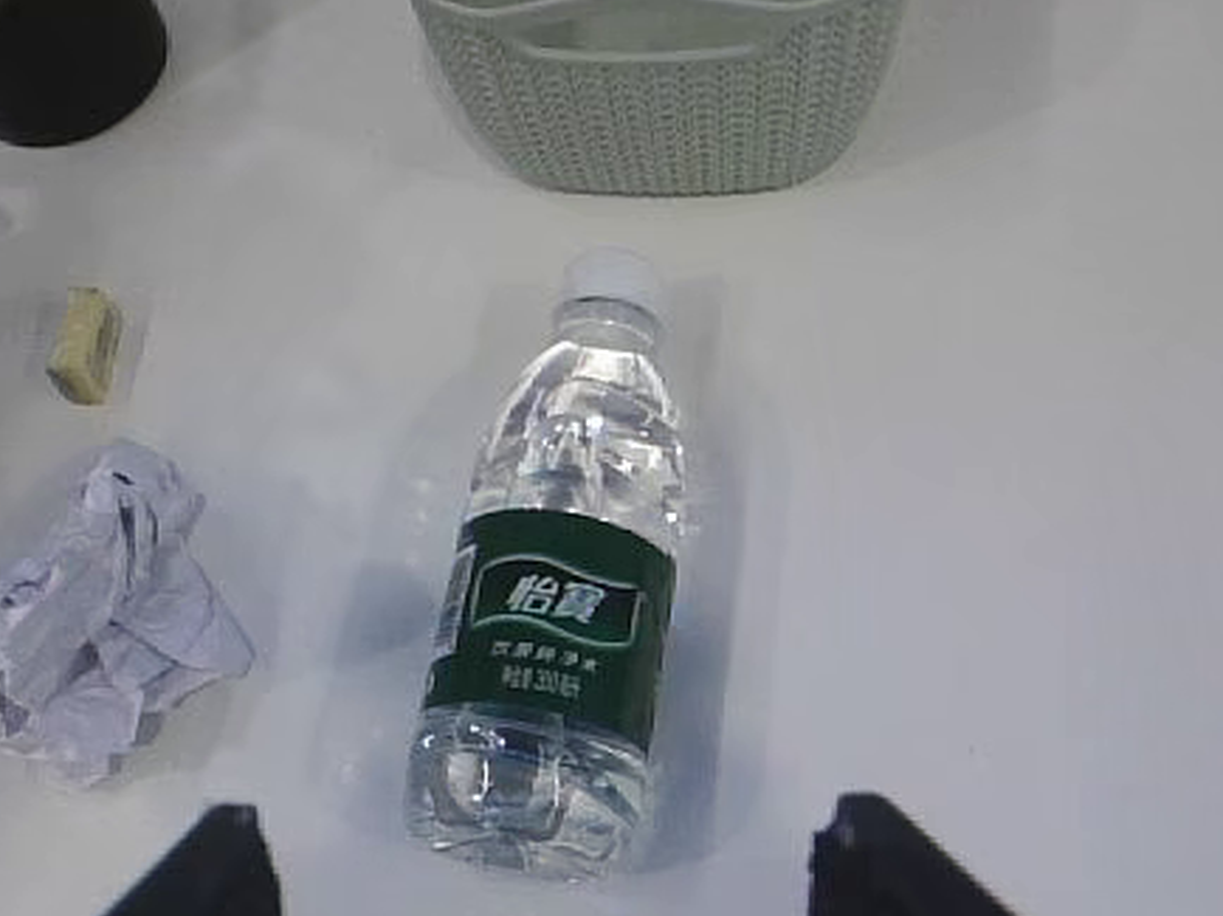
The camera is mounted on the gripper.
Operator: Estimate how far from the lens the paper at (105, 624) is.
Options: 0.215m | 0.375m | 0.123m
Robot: 0.375m
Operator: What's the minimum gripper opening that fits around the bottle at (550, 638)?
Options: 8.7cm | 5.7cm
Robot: 5.7cm
